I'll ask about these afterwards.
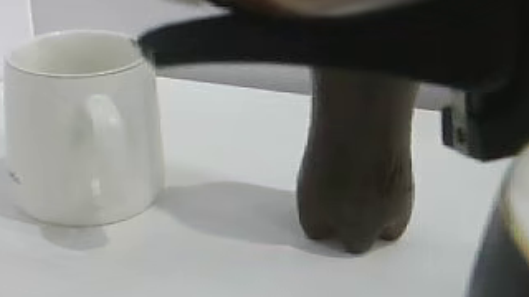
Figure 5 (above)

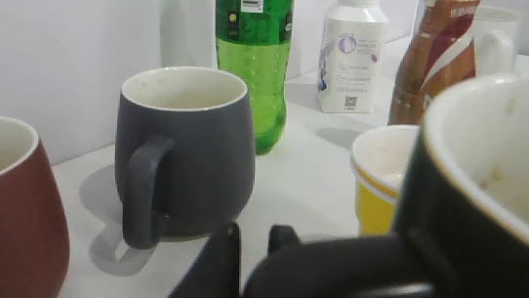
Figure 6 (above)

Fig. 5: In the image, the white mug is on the left.
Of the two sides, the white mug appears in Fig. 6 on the right.
